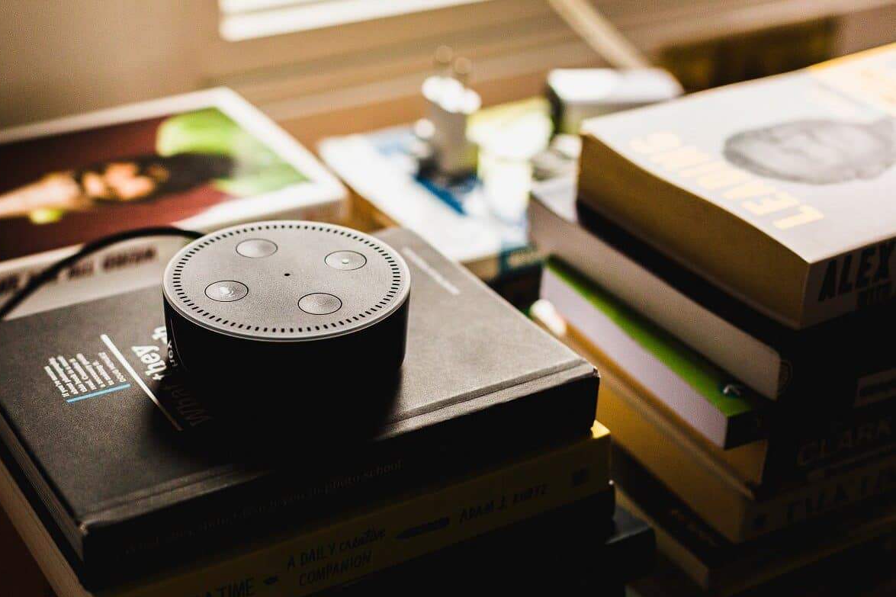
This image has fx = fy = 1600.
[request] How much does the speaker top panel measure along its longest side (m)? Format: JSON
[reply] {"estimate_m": 0.082}
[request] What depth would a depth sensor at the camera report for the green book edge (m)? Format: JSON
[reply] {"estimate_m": 0.620}
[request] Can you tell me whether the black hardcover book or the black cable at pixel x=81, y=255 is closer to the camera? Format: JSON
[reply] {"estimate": "black hardcover book"}
